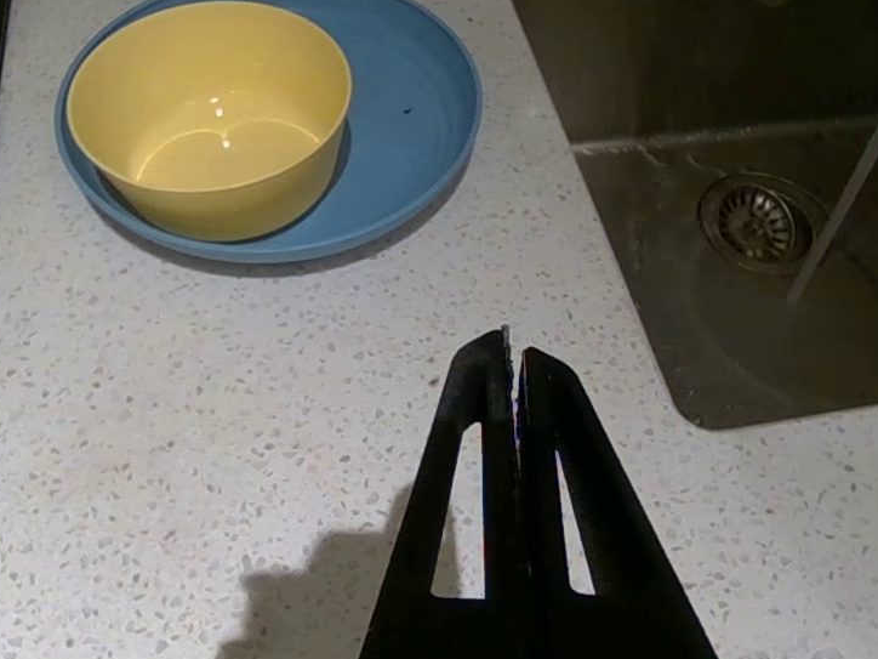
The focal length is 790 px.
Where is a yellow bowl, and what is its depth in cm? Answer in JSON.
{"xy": [210, 96], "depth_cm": 37.4}
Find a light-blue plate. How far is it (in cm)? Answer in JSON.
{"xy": [414, 114], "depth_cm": 38.2}
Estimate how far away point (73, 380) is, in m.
0.311
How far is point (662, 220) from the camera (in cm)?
65.2
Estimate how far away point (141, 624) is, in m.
0.266
